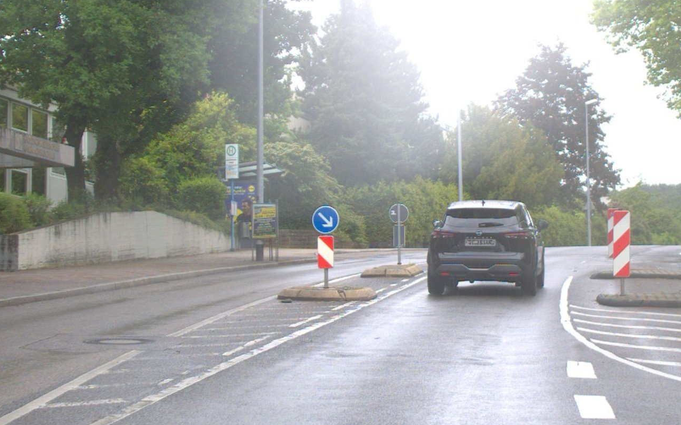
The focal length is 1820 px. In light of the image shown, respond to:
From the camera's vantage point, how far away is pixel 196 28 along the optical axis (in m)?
42.9

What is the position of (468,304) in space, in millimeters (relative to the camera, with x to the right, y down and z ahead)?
(1994, 1434, 28399)

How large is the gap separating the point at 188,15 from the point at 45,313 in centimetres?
1999

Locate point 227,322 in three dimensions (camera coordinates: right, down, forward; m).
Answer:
(-1.45, 1.40, 23.22)

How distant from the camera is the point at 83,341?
777 inches

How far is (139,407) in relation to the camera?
538 inches

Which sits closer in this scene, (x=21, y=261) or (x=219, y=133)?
(x=21, y=261)

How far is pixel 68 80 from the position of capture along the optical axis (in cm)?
4159

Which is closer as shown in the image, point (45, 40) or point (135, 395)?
point (135, 395)

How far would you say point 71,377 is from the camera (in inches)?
610

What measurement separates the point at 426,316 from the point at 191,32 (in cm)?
1889

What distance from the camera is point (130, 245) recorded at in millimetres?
46204

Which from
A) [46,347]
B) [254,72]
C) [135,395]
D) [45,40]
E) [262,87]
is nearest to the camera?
[135,395]

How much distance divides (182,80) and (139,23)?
8.14 metres

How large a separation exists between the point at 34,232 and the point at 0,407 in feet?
89.7

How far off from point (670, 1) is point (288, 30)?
14.0 metres

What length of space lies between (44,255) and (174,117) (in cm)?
1149

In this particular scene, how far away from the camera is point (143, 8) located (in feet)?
139

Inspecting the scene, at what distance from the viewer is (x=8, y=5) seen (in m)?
44.9

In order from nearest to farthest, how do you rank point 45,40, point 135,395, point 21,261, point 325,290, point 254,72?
point 135,395 → point 325,290 → point 21,261 → point 45,40 → point 254,72

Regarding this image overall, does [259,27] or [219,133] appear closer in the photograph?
[259,27]

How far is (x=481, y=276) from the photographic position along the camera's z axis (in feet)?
96.9

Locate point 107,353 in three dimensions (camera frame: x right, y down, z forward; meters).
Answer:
(-2.36, 1.42, 18.35)
